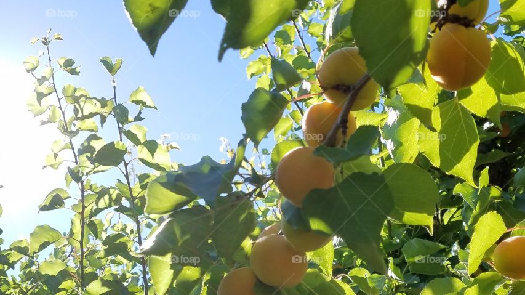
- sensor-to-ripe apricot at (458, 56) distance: 21.2 in
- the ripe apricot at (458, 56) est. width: 1.9 in
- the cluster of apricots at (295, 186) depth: 19.9 in
